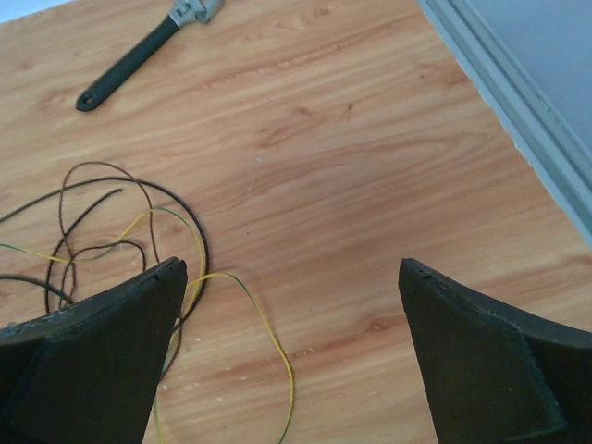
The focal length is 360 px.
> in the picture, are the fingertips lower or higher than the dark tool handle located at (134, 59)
lower
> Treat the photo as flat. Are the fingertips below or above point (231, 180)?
below
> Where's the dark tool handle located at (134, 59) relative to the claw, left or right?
left
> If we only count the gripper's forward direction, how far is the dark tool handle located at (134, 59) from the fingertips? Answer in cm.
26.4cm
